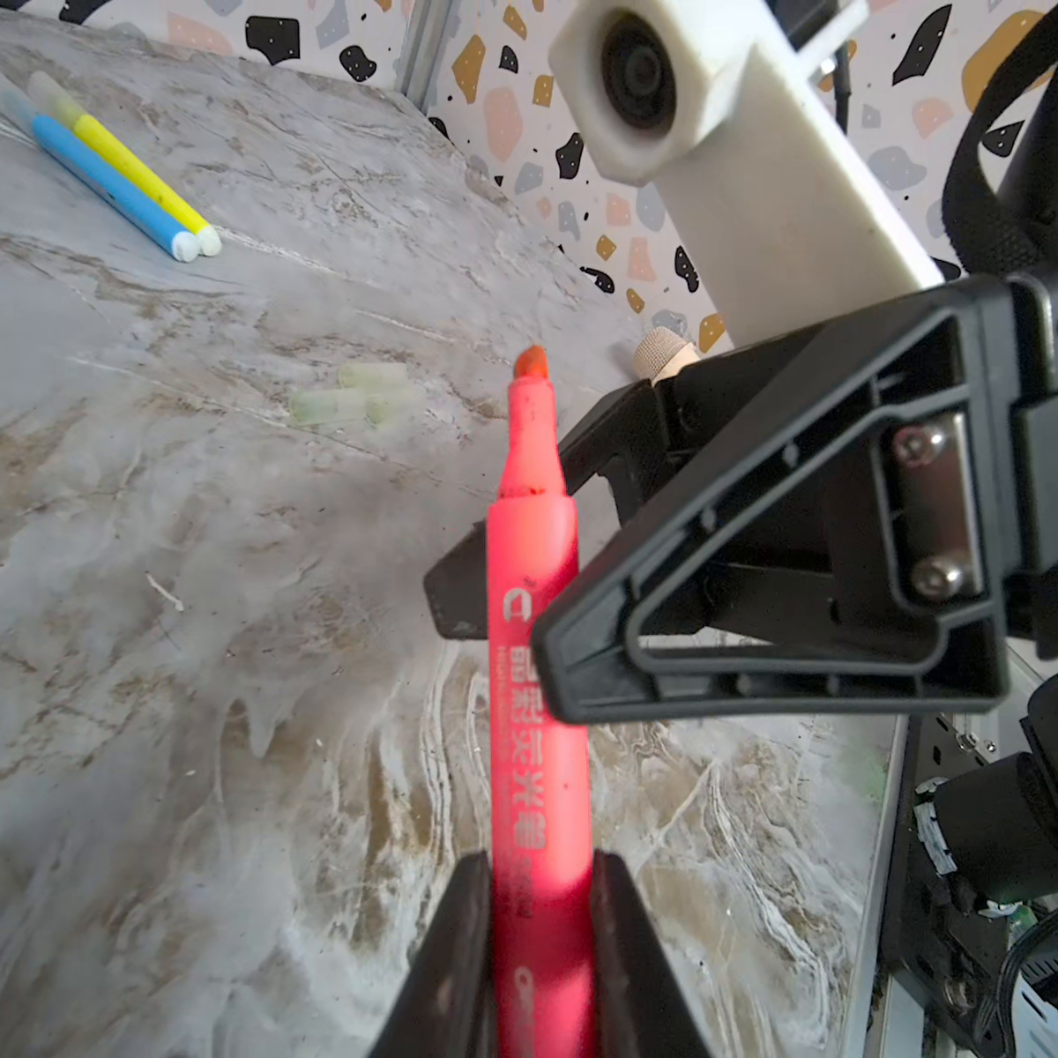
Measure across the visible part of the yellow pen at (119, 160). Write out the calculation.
Real size ≈ 13.6 cm
Edges: (30, 78), (218, 251)
Size in pixels = √((218 - 30)² + (251 - 78)²) = 255 px
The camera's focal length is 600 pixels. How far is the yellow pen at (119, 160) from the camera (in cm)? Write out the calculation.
Depth = focal length × real size / size in pixels = 600 × 13.6 / 255 = 32.0 cm
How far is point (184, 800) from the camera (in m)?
0.19
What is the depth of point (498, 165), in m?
0.68
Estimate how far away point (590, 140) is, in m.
0.13
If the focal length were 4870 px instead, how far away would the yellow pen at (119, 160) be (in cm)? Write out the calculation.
Depth = focal length × real size / size in pixels = 4870 × 13.6 / 255 = 259.7 cm
